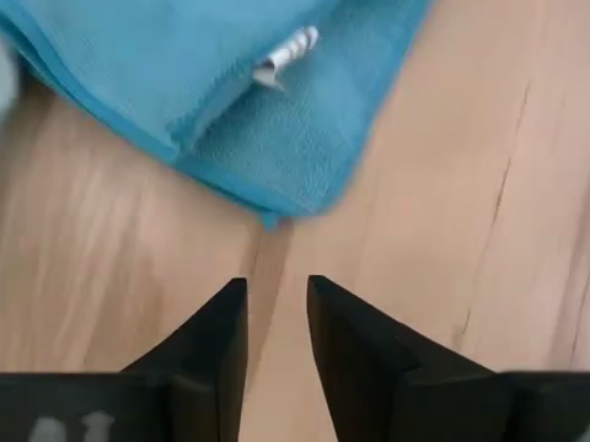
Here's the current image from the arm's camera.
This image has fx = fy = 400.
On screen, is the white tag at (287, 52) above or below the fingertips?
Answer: above
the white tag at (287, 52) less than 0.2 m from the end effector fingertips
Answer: yes
